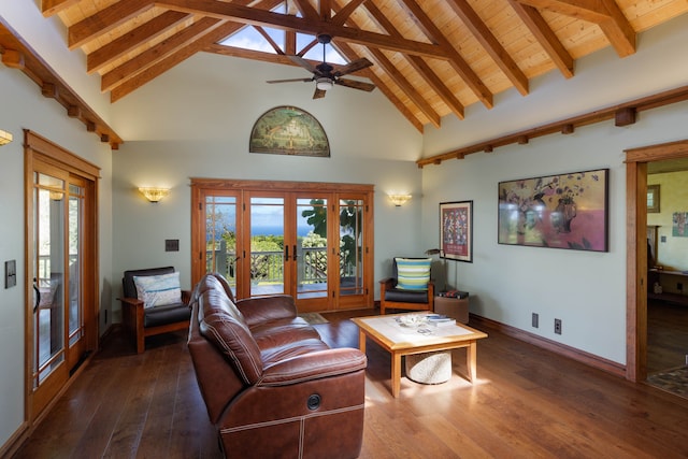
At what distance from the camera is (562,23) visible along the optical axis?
3.73m

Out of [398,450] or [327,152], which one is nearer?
[398,450]

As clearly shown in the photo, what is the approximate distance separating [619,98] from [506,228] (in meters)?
1.88

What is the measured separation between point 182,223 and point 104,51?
2.35m

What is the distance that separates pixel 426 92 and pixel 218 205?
12.2ft

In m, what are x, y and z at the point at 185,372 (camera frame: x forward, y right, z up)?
(3.64, -1.56, -1.41)

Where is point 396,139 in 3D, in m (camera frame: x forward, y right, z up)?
(6.51, 0.92, 1.59)

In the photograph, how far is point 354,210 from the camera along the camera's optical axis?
6305 millimetres

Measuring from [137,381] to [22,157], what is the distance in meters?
2.14

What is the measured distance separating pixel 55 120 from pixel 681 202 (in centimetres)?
901

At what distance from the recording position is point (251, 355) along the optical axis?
6.77ft

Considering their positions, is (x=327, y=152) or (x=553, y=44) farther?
(x=327, y=152)

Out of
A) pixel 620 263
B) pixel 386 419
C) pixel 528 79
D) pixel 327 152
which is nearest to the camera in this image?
pixel 386 419

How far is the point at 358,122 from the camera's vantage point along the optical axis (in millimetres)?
6277

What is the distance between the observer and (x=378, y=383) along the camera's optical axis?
3398 millimetres

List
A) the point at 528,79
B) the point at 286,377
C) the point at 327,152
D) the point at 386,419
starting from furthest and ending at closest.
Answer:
the point at 327,152 → the point at 528,79 → the point at 386,419 → the point at 286,377

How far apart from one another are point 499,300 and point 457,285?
0.91m

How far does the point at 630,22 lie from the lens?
3357mm

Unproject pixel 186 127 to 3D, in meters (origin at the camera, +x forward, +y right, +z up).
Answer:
(5.34, -2.28, 1.48)

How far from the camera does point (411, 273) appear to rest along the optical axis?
5.77 m

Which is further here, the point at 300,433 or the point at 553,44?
the point at 553,44

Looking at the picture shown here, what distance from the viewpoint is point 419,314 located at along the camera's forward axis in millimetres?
4039

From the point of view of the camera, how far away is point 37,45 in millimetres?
2543
